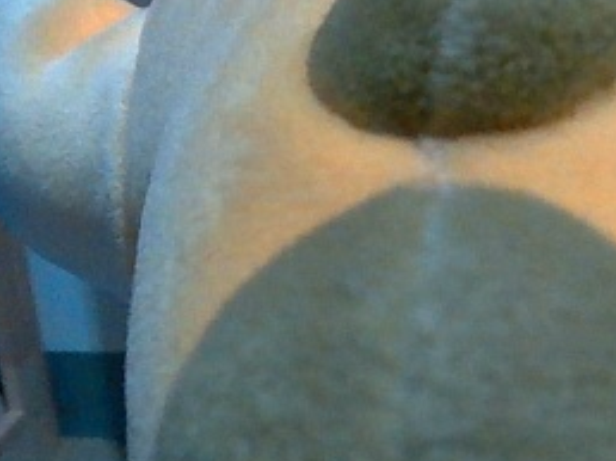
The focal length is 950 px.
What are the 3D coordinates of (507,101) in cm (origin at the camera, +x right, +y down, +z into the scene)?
(1.4, -0.9, 6.7)

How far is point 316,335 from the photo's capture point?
0.219 ft

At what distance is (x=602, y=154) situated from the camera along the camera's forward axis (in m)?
0.07

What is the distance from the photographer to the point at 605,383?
6.1 cm

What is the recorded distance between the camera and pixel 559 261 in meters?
0.07

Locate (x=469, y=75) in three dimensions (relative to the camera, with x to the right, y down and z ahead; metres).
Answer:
(0.011, -0.011, 0.066)

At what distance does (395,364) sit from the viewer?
6.2 cm

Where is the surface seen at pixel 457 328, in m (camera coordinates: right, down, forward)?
(0.010, 0.006, 0.062)

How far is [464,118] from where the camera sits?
67mm

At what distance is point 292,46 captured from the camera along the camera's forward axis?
0.07 meters

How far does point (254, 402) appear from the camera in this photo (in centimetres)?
6.7

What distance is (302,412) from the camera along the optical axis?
0.06 meters
